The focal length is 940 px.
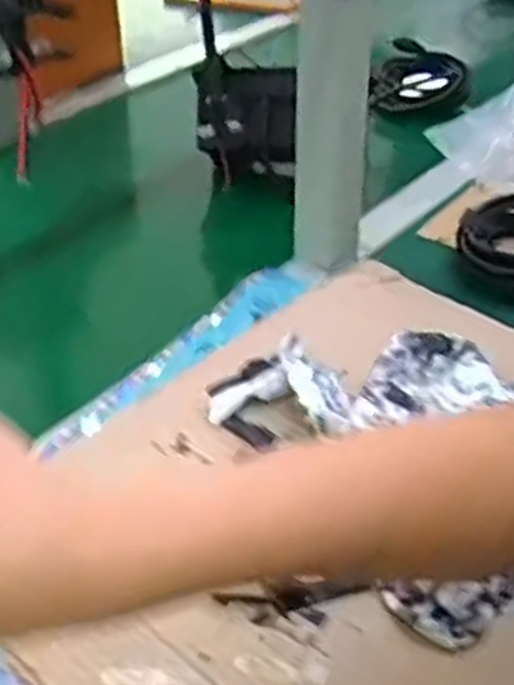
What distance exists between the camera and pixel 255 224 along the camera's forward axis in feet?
3.133

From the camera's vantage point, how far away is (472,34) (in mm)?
1520

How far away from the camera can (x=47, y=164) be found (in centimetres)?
110.2

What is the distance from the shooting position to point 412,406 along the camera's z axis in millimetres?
591

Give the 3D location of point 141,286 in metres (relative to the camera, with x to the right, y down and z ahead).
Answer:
(-0.139, -0.068, 1.134)

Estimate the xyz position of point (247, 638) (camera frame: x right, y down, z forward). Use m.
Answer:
(-0.004, 0.155, 0.504)

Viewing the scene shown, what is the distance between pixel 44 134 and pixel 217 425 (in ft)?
1.977

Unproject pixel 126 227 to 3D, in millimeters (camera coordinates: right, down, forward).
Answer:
(-155, -138, 1124)

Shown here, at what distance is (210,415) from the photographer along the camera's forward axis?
64.0 centimetres

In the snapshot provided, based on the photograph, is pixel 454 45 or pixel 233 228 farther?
pixel 454 45

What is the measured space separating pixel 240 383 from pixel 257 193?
0.342 metres

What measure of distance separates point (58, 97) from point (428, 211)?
48.0cm

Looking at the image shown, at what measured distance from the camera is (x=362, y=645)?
1.641 feet

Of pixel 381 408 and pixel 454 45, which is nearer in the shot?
pixel 381 408

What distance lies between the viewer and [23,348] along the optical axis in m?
1.135

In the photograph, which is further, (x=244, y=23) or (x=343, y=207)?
(x=244, y=23)

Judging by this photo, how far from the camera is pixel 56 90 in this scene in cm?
113.0

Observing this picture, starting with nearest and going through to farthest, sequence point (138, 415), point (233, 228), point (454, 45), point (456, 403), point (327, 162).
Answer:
point (456, 403) → point (138, 415) → point (327, 162) → point (233, 228) → point (454, 45)

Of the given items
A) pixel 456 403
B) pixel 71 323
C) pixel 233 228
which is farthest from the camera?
pixel 71 323

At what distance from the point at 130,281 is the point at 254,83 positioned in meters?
0.336

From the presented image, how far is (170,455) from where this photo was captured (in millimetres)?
617

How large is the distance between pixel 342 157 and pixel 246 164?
235 millimetres

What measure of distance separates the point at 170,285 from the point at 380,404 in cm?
57.4
